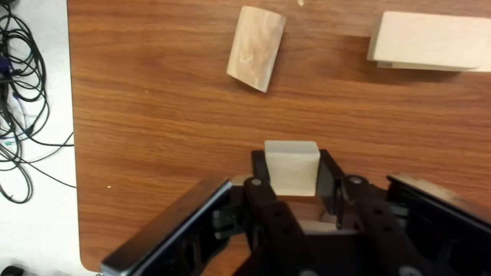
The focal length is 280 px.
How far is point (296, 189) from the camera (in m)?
0.167
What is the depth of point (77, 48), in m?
0.237
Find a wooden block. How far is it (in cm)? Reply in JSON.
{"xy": [261, 23], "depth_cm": 18.5}
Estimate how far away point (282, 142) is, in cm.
17.5
